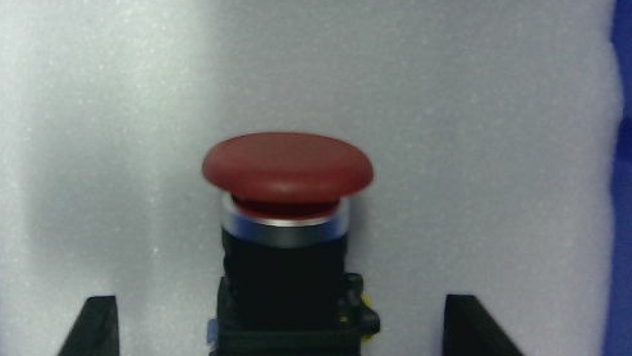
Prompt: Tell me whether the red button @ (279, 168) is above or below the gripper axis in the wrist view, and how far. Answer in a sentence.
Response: In the wrist view, the vertical jog that puts the tool tip in line with the red button @ (279, 168) is 46 mm up.

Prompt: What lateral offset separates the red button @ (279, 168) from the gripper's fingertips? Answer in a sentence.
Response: To be in line with the red button @ (279, 168), the fingertips should slide 4 mm to the left.

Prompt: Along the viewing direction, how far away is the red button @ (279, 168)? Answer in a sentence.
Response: The depth of the red button @ (279, 168) is 128 mm.

